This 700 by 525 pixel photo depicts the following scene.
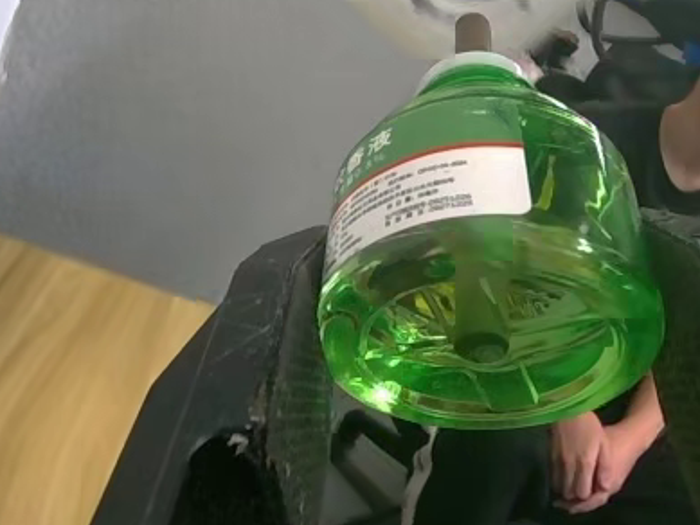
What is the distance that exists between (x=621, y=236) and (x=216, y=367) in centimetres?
4.8

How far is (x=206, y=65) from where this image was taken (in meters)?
0.674

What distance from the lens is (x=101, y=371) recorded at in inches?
16.62

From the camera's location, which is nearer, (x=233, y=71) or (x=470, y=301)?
(x=470, y=301)

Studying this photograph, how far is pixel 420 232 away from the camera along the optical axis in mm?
79

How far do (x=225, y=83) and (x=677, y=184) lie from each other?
2.209 feet

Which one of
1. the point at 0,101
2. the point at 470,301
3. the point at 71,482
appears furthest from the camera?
the point at 0,101

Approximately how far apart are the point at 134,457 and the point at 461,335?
0.138 ft

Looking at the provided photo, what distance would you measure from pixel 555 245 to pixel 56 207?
2.362ft

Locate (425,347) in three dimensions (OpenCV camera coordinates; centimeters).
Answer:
(1.0, 1.1, 9.4)

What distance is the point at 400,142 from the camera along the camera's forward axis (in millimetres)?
90

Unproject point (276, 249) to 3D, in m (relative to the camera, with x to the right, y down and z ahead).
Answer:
(-0.009, -0.002, 0.095)

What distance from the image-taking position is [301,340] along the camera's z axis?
0.270ft

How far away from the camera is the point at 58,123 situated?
2.236 feet

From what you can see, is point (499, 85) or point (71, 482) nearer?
point (499, 85)

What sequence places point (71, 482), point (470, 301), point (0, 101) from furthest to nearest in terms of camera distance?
point (0, 101)
point (71, 482)
point (470, 301)

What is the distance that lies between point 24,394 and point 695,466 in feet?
1.205

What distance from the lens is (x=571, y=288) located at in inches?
3.18

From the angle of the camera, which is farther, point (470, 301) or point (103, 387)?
point (103, 387)

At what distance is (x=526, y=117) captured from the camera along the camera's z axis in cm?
8.7

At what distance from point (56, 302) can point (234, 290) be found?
414 mm

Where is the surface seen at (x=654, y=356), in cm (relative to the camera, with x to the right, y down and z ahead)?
(3.9, 1.2, 8.8)

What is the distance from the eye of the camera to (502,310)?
0.280ft
